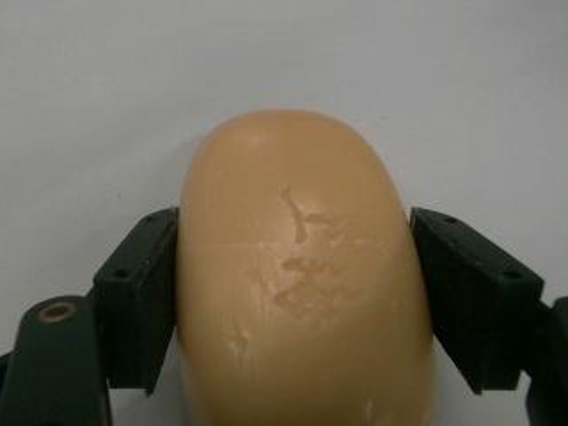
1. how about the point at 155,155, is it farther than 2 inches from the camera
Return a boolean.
true
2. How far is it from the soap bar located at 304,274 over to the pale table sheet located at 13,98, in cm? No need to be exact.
13
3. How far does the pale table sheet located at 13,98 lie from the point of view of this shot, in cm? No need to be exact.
13
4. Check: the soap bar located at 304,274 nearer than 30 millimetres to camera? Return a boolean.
false
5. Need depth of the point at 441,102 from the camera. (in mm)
143
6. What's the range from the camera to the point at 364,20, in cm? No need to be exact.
16
